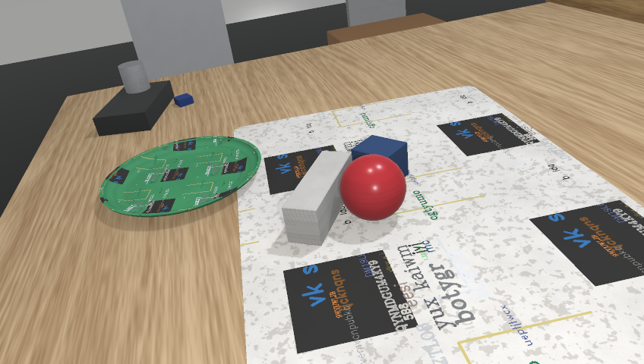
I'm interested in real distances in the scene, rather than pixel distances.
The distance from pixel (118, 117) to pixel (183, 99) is 0.11 m.
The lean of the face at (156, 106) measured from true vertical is 1°.
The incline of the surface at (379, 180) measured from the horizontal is 49°.
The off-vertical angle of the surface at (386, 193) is 16°.
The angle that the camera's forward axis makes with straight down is 60°.
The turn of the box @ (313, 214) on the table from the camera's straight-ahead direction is 23°.
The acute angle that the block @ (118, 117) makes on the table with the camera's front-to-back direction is 4°.
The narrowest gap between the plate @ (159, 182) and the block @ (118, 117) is 0.10 m.
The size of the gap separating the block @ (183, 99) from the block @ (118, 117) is 0.01 m.
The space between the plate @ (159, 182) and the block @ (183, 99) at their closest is 0.16 m.
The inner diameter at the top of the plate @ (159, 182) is 0.16 m.
